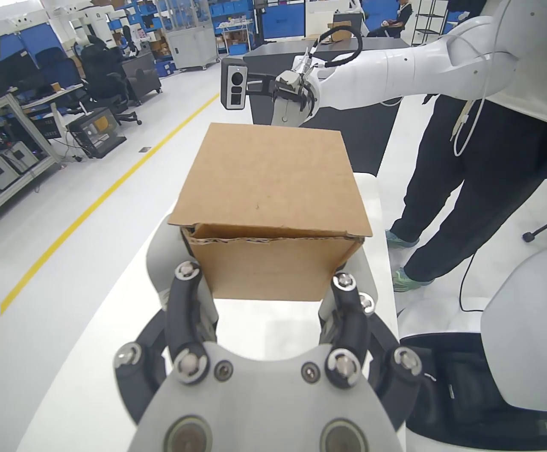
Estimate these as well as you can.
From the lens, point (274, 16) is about 5.29 m away.
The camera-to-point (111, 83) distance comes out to 2.66 m.
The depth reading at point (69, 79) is 2.40 m.
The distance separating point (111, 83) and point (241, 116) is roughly 1.92 m.
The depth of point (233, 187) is 0.09 m.
